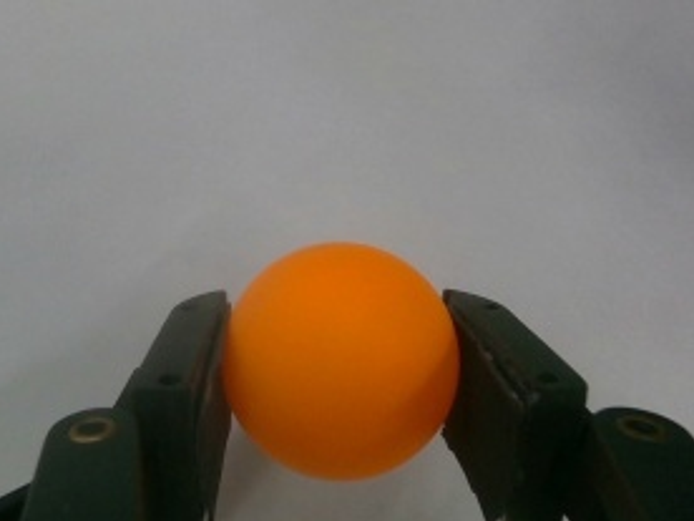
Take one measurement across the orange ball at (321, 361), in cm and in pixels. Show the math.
Actual span ≈ 3.4 cm
Edges: (225, 361), (458, 361)
Apparent span = 458 - 225 = 233 px
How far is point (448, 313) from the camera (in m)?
0.08
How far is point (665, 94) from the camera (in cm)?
23.2
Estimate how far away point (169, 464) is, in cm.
7.2
